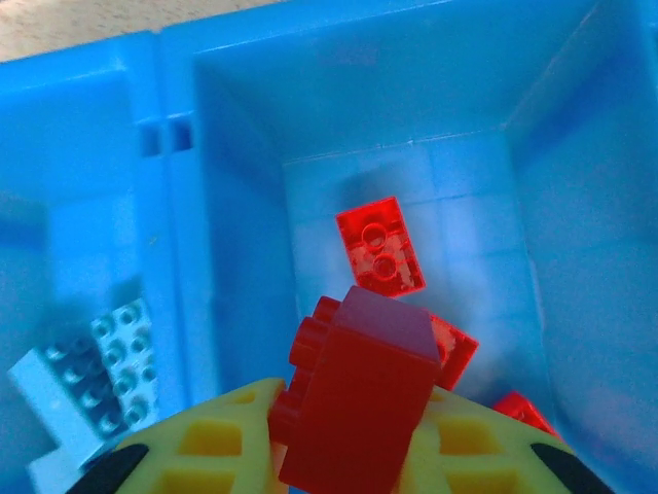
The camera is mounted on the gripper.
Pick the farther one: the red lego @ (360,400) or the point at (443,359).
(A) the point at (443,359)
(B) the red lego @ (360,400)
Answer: A
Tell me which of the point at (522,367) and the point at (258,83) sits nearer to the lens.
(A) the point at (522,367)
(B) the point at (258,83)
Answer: B
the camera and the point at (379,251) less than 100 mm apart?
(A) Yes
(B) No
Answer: B
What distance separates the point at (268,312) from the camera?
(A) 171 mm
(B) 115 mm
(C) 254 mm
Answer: A
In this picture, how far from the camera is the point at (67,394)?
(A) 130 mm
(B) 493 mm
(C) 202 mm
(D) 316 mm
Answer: C
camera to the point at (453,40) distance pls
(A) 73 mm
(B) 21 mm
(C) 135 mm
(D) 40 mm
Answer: C
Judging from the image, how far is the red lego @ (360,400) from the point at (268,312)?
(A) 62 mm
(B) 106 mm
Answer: B
